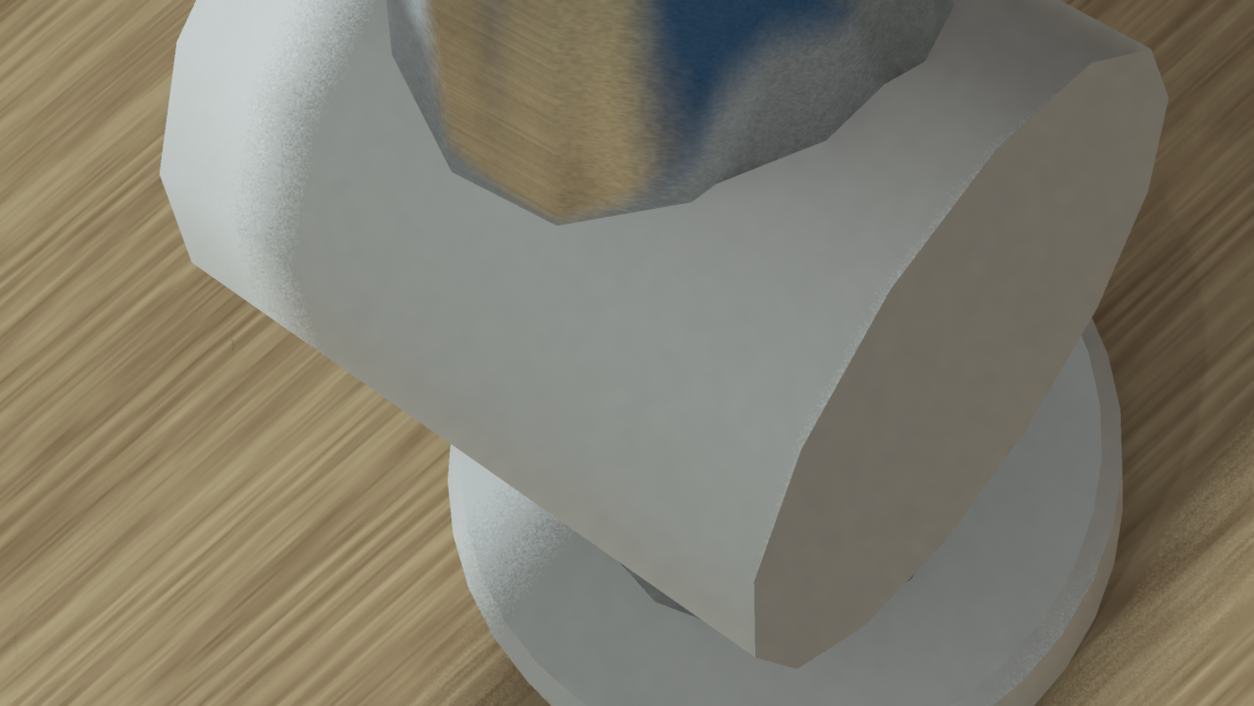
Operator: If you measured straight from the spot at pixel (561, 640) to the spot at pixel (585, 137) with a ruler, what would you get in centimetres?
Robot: about 19 cm
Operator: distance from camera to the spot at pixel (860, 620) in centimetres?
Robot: about 38 cm
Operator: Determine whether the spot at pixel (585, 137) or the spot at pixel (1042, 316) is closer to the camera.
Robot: the spot at pixel (585, 137)
